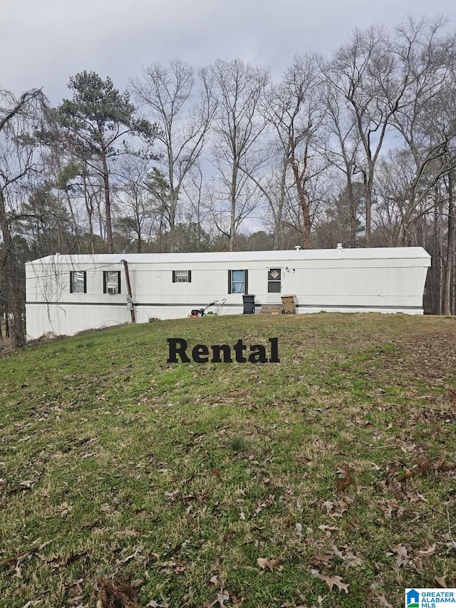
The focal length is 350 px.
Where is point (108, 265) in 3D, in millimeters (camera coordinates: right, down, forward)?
(-5242, -1690, 15266)

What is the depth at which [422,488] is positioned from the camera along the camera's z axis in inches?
106

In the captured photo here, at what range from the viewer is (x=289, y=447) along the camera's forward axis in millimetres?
3469

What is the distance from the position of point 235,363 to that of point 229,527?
4.22m

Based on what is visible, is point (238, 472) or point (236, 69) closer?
point (238, 472)

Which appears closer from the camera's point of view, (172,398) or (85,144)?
(172,398)

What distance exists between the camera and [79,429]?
14.1 feet

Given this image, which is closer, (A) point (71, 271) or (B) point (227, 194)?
(A) point (71, 271)

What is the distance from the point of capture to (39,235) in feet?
28.6

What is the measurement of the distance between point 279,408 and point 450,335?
6110mm

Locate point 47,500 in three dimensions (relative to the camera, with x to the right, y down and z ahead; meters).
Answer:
(-1.51, 1.65, 2.91)

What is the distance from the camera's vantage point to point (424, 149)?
19.6 metres

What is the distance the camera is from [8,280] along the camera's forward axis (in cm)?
859

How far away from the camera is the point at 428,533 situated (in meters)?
2.26

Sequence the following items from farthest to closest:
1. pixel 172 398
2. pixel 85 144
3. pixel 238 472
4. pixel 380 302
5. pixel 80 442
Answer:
pixel 85 144 → pixel 380 302 → pixel 172 398 → pixel 80 442 → pixel 238 472

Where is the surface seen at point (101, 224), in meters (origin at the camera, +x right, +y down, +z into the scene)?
(-9.27, -5.85, 25.47)

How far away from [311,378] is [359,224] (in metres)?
21.8

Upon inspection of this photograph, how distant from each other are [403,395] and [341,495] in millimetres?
2289

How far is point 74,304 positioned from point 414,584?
15868 millimetres

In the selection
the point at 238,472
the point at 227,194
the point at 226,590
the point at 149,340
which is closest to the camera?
the point at 226,590

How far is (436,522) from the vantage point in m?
2.36

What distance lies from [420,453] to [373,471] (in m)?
0.55

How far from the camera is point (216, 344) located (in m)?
8.01
